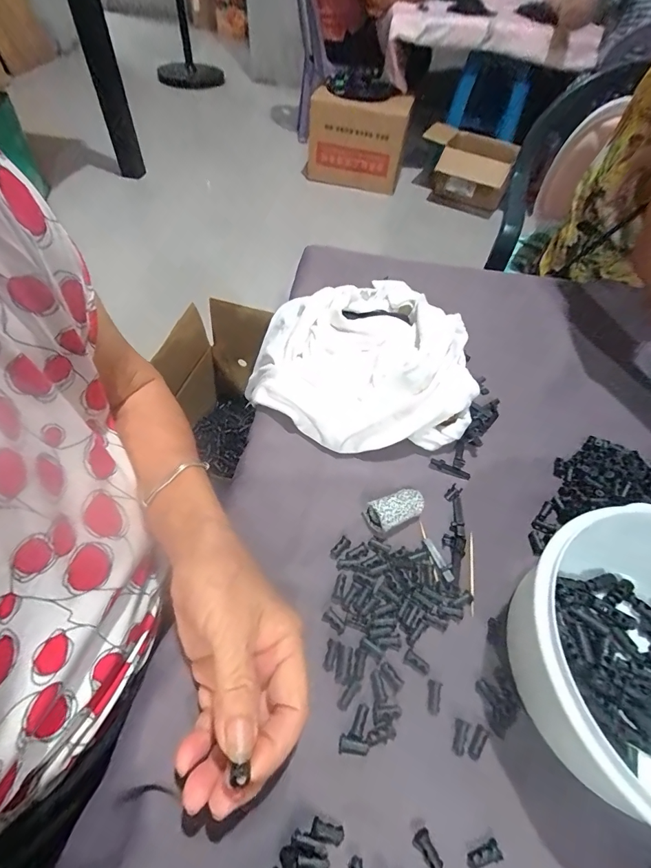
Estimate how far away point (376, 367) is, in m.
0.364
